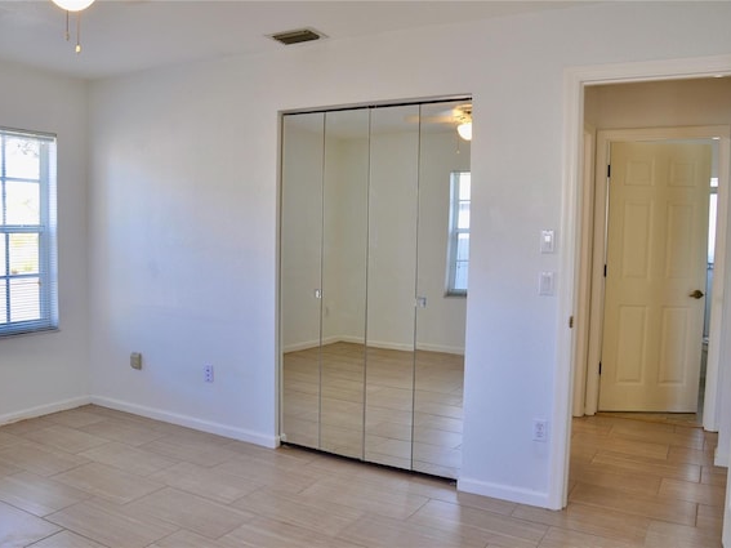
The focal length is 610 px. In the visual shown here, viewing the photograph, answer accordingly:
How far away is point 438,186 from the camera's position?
328cm

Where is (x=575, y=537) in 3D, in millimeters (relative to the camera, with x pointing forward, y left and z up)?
(2722, -946, -1184)

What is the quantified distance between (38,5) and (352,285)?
7.09 feet

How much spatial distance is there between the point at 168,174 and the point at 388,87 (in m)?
1.78

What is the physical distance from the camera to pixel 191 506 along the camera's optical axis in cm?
302

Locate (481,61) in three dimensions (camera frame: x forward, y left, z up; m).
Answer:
(3.07, -0.59, 1.08)

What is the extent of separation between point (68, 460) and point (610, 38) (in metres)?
3.70

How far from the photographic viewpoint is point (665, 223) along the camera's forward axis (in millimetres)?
4560

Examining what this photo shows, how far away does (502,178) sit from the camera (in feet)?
10.0

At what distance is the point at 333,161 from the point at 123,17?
52.3 inches

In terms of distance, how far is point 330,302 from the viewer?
3696 mm

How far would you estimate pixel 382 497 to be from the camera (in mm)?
3128

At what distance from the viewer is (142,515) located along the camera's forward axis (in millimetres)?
2919

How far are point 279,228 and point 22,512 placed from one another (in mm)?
1984

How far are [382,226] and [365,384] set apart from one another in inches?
37.3

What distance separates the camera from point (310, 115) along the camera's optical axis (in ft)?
12.1

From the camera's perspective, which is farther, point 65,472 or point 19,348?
point 19,348

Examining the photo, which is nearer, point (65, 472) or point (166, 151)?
point (65, 472)

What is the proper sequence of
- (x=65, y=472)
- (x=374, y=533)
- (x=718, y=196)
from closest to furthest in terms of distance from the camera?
(x=374, y=533) < (x=65, y=472) < (x=718, y=196)

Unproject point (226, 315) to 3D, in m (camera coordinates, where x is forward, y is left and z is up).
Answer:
(4.04, 0.92, -0.27)

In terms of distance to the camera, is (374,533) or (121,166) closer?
(374,533)

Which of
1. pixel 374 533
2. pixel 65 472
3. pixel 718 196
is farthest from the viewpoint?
pixel 718 196

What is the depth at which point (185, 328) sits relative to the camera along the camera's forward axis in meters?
4.25
